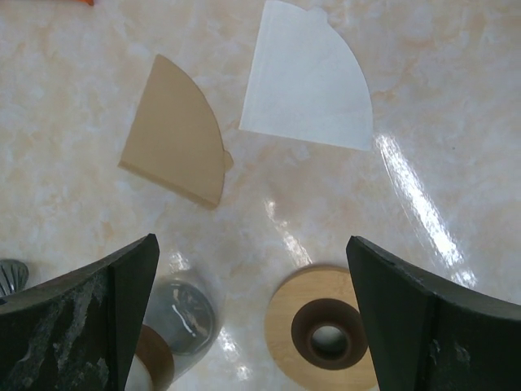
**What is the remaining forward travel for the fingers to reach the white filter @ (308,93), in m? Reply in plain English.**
Along the tool axis, the white filter @ (308,93) sits beyond the tool tip by 0.170 meters.

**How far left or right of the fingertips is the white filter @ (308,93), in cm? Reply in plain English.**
To line the gripper up with the white filter @ (308,93), it needs to move 4.6 centimeters to the right.

